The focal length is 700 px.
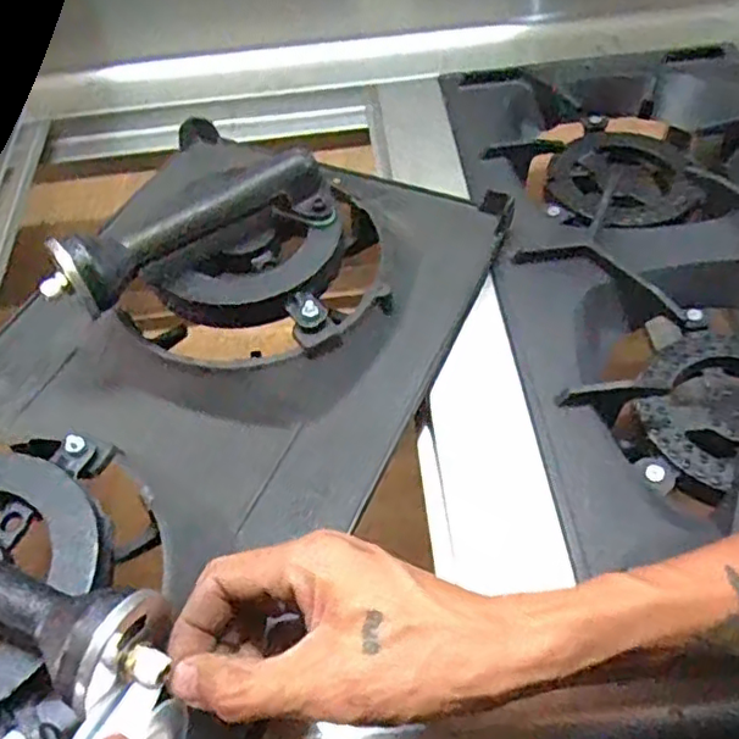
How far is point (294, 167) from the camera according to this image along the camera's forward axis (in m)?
0.446

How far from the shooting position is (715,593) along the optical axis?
0.280 metres

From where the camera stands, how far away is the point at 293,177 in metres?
0.446

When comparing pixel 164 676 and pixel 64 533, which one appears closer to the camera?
pixel 164 676

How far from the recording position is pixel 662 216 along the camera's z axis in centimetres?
58.9

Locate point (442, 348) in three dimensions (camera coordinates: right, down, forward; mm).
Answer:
(48, -14, 471)

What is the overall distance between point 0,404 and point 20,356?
4.1 centimetres

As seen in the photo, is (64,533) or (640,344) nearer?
(64,533)

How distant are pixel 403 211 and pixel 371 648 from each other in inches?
13.81

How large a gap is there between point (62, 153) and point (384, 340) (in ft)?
1.453

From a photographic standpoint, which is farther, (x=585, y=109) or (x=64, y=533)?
(x=585, y=109)

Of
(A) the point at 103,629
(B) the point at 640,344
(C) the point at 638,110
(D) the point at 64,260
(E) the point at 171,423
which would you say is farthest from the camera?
(C) the point at 638,110

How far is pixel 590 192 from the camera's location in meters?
0.620

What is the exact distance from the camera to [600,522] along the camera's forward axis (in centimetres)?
39.5

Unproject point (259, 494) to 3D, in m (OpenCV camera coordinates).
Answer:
(-0.063, 0.071, 0.400)

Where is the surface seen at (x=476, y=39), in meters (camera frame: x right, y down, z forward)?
(0.107, -0.330, 0.705)

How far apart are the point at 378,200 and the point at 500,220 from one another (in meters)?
0.092

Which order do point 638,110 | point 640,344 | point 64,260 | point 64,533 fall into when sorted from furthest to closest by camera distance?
1. point 638,110
2. point 640,344
3. point 64,260
4. point 64,533

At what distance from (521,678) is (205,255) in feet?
0.993

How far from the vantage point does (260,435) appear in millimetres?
423

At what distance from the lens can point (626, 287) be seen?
20.01 inches

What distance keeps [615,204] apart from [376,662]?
47.7 centimetres

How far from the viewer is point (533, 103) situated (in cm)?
65.6
